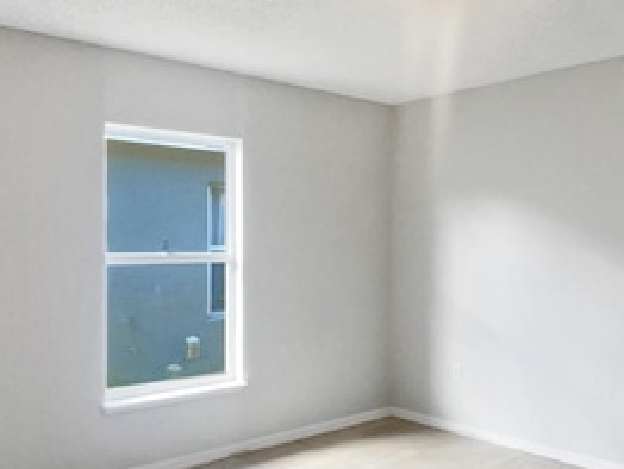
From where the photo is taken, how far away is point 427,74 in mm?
4533

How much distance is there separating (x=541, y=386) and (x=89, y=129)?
3.15 meters

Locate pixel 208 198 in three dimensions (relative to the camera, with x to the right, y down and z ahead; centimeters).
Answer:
(-70, -21, 469)

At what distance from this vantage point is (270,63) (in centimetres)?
426

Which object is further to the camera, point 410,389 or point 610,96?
point 410,389

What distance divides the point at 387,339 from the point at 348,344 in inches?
17.1

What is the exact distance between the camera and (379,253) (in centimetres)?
530

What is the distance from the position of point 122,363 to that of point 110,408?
0.37 metres

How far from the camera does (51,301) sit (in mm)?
3552

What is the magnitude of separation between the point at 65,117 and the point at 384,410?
3.20m

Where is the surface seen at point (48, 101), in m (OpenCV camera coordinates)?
(-1.36, -0.65, 3.65)

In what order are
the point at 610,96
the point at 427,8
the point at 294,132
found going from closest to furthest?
1. the point at 427,8
2. the point at 610,96
3. the point at 294,132

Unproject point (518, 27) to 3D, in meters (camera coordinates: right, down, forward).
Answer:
(1.04, -1.00, 3.58)

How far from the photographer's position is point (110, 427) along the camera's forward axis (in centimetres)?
371

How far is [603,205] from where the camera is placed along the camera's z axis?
13.1 feet

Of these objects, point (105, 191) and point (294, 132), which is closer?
point (105, 191)

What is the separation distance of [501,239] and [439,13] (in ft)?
5.66

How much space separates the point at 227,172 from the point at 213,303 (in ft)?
2.88

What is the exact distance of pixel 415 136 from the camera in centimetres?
525

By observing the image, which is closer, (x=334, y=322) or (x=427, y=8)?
(x=427, y=8)

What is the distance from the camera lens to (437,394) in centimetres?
494

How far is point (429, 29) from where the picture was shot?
11.9 feet

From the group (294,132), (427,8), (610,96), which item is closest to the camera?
(427,8)
